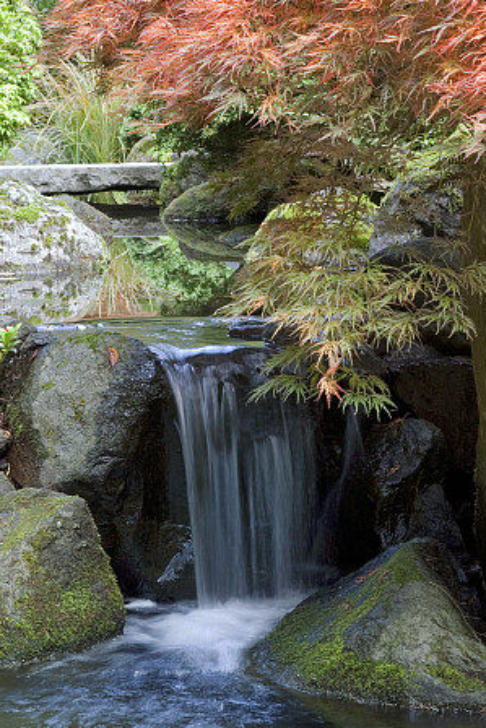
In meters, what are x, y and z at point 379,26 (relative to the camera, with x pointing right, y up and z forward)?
(0.44, 1.09, 3.62)

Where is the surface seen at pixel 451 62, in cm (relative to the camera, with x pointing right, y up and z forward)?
(65, 94, 348)

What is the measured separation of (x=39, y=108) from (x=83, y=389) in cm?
1158

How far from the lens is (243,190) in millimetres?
5184

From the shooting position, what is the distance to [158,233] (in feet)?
45.5

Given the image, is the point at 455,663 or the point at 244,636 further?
the point at 244,636

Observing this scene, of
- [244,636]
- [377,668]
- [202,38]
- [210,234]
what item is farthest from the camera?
[210,234]

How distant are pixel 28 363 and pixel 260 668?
2230mm

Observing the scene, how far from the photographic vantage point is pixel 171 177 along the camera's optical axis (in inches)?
594

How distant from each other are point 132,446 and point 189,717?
1.82 metres

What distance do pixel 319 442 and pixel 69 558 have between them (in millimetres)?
1622

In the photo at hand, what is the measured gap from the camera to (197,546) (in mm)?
5997

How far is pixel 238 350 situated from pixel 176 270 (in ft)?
14.7

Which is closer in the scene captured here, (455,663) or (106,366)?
(455,663)

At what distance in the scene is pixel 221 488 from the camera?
609cm

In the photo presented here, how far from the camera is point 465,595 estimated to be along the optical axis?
4999 mm

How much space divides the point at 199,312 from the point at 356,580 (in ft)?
12.2

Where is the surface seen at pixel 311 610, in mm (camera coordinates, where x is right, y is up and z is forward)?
(309, -1103, 5166)

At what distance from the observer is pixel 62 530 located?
5.13 m

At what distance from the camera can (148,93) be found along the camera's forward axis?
4.36 meters

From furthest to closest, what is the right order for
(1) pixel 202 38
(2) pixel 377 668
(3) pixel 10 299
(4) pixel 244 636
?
1. (3) pixel 10 299
2. (4) pixel 244 636
3. (2) pixel 377 668
4. (1) pixel 202 38

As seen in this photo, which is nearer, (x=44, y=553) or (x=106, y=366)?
(x=44, y=553)

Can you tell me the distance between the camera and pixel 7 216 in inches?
435
